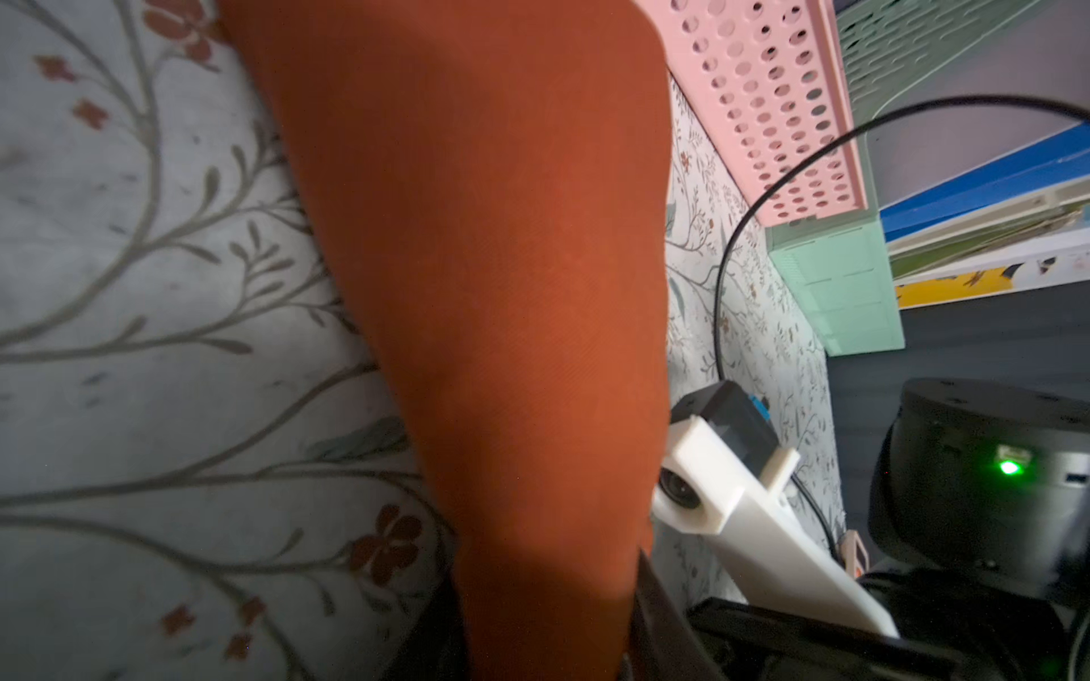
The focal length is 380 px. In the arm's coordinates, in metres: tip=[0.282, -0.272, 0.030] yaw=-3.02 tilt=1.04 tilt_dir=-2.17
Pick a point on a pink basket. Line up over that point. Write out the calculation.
Pink basket: pixel (751, 55)
Where the gripper would land: (499, 544)
Offset right in the picture ≈ 0.151 m
Offset up in the picture ≈ 0.241 m
Picture right, in the arm's axes = (cos(yaw), sin(yaw)) = (cos(-3.02), sin(-3.02)) = (-0.993, -0.121)
Picture up, in the arm's axes = (-sin(yaw), cos(yaw)) = (0.121, -0.993)
Move = offset right · picture right + offset up · picture up = 0.151 · (-0.993, -0.121) + 0.241 · (0.121, -0.993) = (-0.121, -0.258) m
New position = tip + move = (0.282, -0.272) + (-0.121, -0.258) = (0.161, -0.530) m
Length of the move = √((-0.121)² + (-0.258)²) = 0.285 m
Lined up already (within 0.02 m)? 0.285 ≥ 0.02, so no
